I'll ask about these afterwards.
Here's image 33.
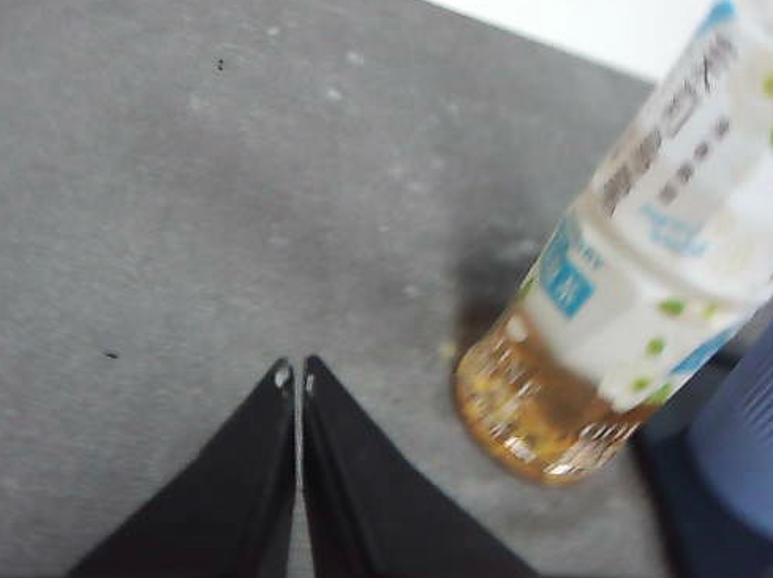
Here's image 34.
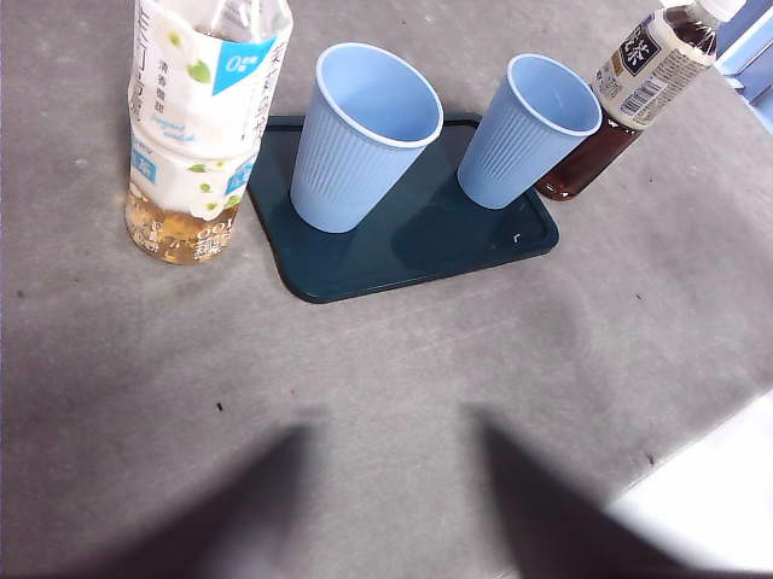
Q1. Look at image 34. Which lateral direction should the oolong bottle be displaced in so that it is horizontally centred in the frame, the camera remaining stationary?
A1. Right

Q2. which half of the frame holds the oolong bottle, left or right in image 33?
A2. Right

